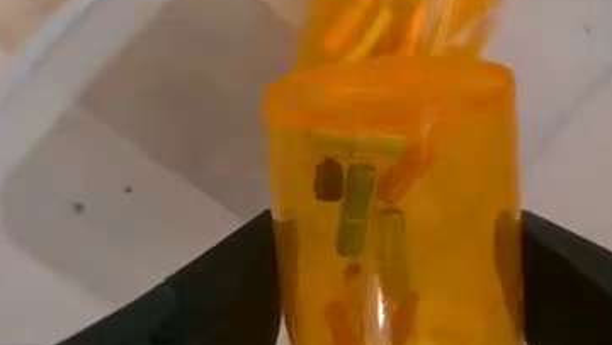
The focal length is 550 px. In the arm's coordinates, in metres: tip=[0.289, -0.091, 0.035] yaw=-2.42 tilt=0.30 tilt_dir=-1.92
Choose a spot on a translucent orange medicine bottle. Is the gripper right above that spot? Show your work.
Translucent orange medicine bottle: at (391, 221)
Where the gripper would land: (405, 237)
Error right in the picture ≈ -0.008 m
Error up in the picture ≈ 0.010 m
Picture right, in the arm's axes = (cos(yaw), sin(yaw)) = (cos(-2.42), sin(-2.42)) = (-0.751, -0.661)
Picture up, in the arm's axes = (-sin(yaw), cos(yaw)) = (0.661, -0.751)
Move = error right · picture right + error up · picture up = -0.008 · (-0.751, -0.661) + 0.010 · (0.661, -0.751) = (0.013, -0.002) m
New position = tip + move = (0.289, -0.091) + (0.013, -0.002) = (0.302, -0.093) m
Length of the move = √(0.013² + (-0.002)²) = 0.013 m
Lined up (within 0.02 m)? 0.013 < 0.02, so yes
